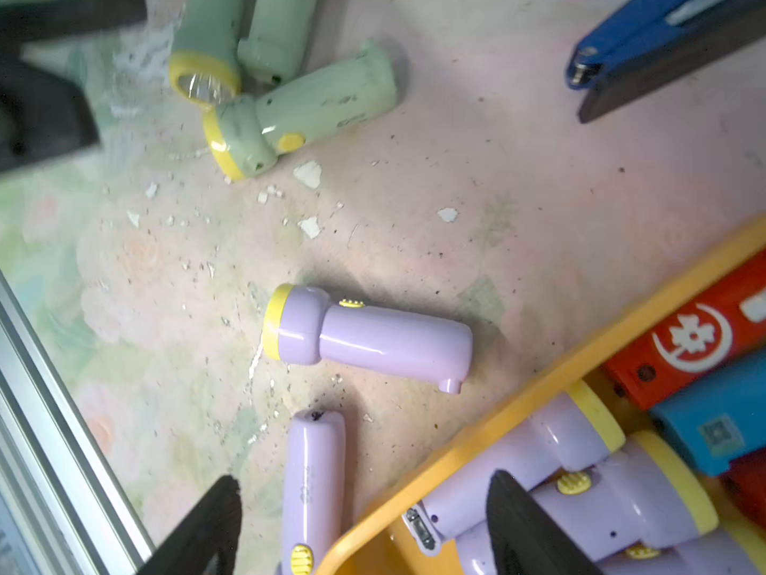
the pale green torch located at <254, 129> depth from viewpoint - 22.2 cm
